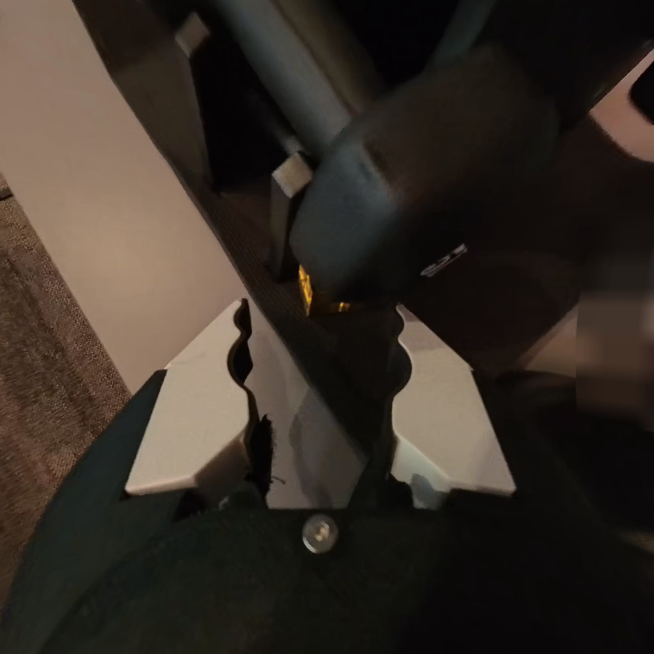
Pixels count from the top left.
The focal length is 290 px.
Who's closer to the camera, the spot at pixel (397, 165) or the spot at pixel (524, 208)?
the spot at pixel (397, 165)
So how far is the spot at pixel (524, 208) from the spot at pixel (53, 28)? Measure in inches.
approx. 13.5in
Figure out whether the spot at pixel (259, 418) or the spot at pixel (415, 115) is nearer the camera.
the spot at pixel (415, 115)
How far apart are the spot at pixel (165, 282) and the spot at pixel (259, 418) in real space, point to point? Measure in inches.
approx. 3.6in
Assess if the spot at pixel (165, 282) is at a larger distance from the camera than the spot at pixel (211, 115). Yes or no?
yes
